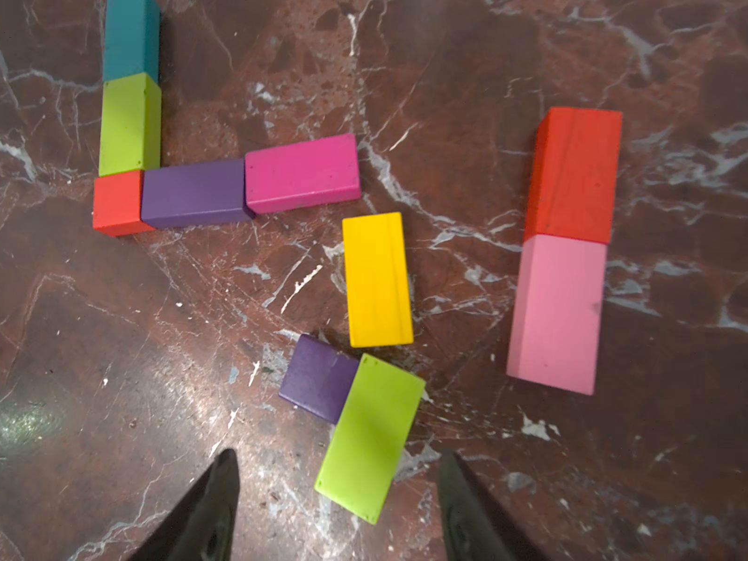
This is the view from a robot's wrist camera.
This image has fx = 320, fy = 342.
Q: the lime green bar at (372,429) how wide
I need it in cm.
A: 2.9cm.
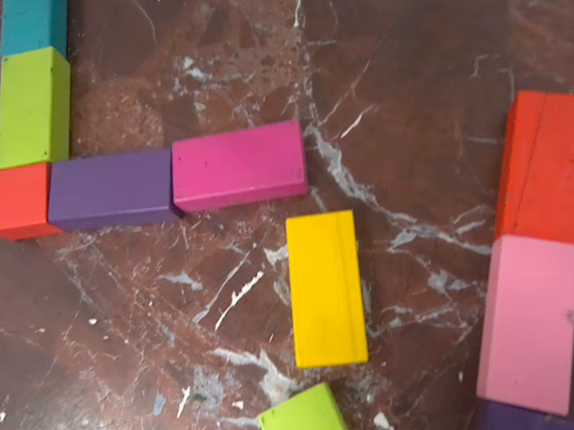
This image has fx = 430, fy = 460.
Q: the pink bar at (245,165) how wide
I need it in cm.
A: 3.1cm.
